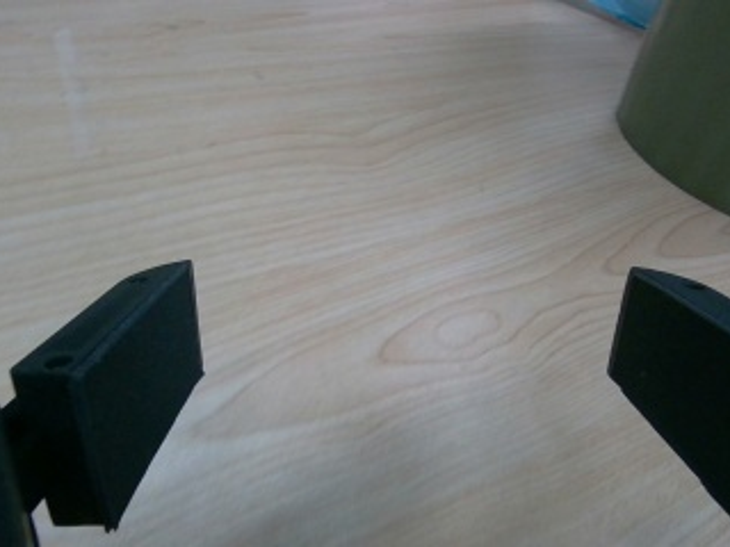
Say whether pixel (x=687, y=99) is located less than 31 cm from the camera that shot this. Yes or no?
Yes.
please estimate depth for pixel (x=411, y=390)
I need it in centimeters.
Somewhere near 14.5 cm.
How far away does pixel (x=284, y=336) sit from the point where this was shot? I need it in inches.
About 6.1 in from the camera.
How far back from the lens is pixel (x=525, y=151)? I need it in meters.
Maybe 0.242 m.
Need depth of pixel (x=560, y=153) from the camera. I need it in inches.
Depth: 9.6 in.
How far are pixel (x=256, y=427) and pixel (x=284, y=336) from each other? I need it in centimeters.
I get 3.1 cm.
